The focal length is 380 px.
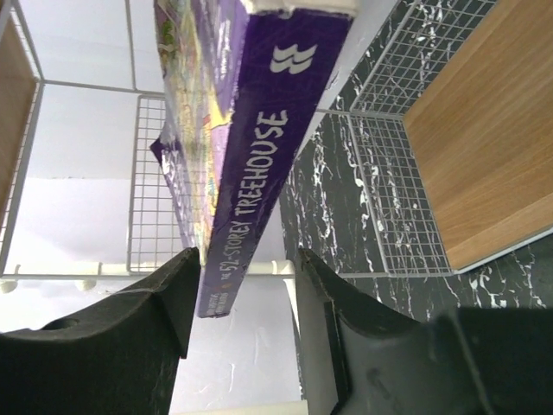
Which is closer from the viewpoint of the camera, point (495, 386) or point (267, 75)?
point (495, 386)

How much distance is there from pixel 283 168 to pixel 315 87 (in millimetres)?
28

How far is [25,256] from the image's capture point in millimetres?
786

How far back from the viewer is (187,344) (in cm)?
12.3

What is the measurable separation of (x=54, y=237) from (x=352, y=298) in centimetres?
89.5

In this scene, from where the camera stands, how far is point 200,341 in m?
0.814

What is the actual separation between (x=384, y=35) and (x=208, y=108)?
1.578 feet

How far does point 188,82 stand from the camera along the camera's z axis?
0.156 m

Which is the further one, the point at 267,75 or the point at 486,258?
the point at 486,258

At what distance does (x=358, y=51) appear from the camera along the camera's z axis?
57.8 centimetres

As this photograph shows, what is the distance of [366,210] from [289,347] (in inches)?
17.57

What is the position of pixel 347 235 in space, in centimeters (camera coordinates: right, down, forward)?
(11.5, 4.6, 61.1)

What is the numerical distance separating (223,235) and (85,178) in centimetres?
88.1

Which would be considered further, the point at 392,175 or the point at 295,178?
the point at 295,178

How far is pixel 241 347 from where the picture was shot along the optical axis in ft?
2.723

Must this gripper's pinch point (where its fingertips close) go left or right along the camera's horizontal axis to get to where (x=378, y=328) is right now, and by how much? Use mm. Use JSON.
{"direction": "right", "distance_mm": 31}

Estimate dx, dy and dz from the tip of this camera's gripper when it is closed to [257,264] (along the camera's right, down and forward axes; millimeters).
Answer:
(-31, 106, 677)

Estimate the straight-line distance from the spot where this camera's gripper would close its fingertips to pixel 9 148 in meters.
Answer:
0.253

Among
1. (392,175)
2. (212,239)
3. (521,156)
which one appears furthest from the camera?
(392,175)

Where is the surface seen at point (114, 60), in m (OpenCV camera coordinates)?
(-0.247, -0.223, 0.562)

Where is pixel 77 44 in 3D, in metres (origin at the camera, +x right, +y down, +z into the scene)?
(-0.291, -0.238, 0.535)

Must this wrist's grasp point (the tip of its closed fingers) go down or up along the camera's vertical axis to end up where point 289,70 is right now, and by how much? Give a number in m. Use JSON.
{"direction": "up", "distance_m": 0.047}

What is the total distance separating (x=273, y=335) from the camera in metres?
0.858

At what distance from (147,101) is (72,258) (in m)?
0.587

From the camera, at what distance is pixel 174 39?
7.29 inches

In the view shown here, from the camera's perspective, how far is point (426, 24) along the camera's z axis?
0.432 meters

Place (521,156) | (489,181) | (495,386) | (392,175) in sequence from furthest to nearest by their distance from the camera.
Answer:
(392,175) > (489,181) > (521,156) > (495,386)
